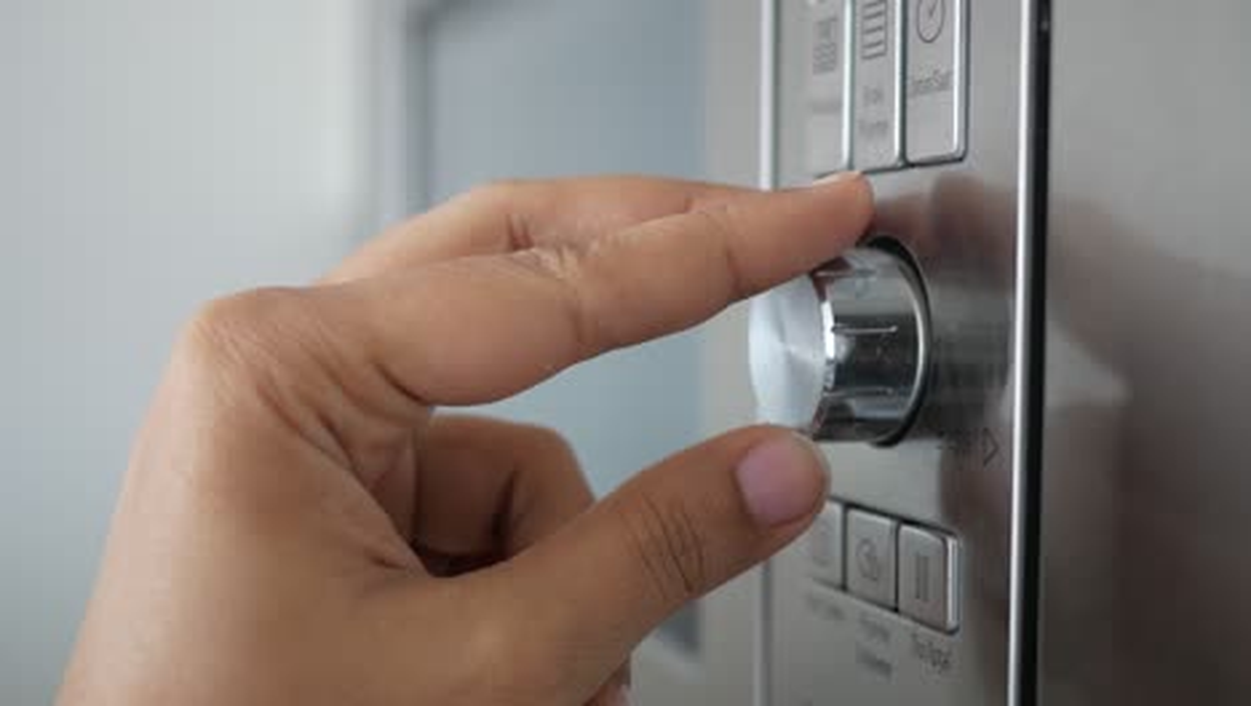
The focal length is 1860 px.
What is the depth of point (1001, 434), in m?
0.313
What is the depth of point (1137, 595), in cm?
29.0
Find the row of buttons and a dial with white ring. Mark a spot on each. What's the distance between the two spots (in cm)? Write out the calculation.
Row of buttons: pixel (886, 565), depth ≈ 34.5 cm
Dial with white ring: pixel (843, 348), depth ≈ 32.8 cm
Difference across the image ≈ 4.1 cm
Depth difference = 34.5 − 32.8 = 1.7 cm
Distance = √(difference across the image² + depth difference²) = √(4.1² + 1.7²) = 4.4 cm
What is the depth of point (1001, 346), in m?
0.312
